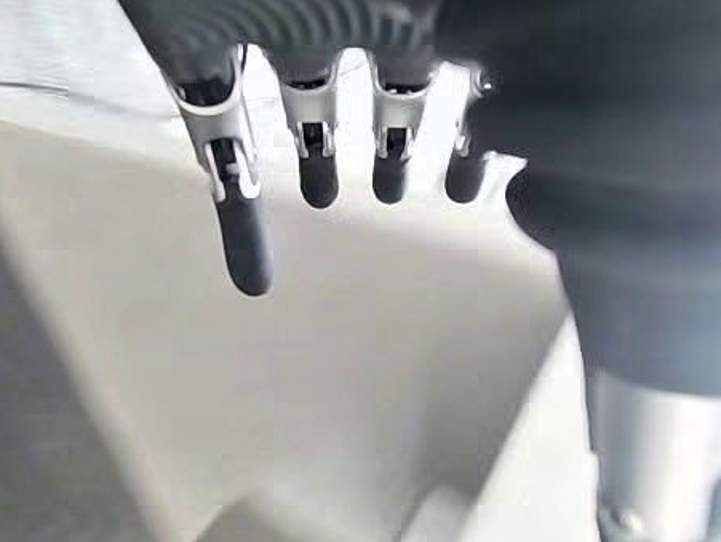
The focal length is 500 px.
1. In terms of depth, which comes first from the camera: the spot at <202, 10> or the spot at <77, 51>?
the spot at <202, 10>
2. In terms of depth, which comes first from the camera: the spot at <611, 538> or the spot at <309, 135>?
the spot at <611, 538>
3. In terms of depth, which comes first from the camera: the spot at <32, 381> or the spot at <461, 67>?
the spot at <461, 67>
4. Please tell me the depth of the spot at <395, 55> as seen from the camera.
7.9 cm
